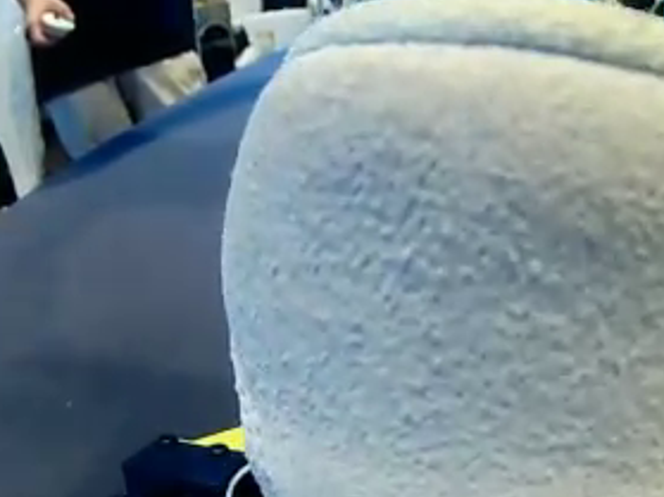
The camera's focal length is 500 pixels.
Operator: Depth estimate for the point at (484, 438), please. Tell me briefly.
Robot: Looks like 45 millimeters.
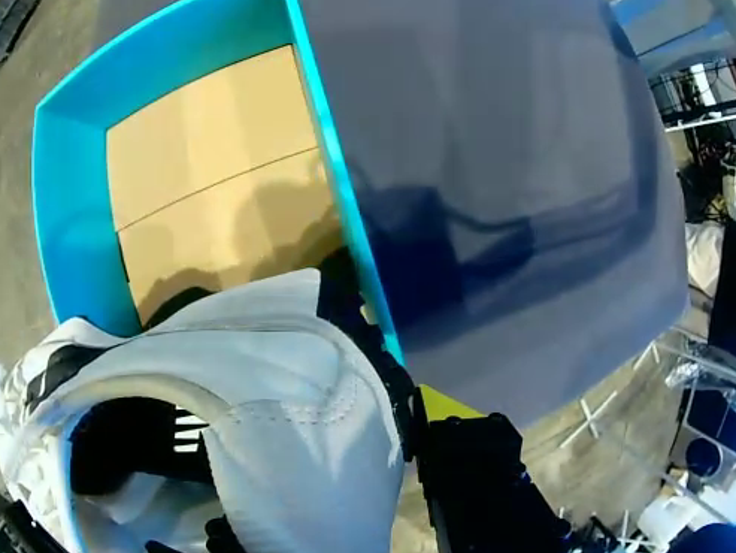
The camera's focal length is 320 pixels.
Operator: Depth estimate for the point at (454, 278), please. Tell me briefly.
Robot: Looks like 357 millimeters.
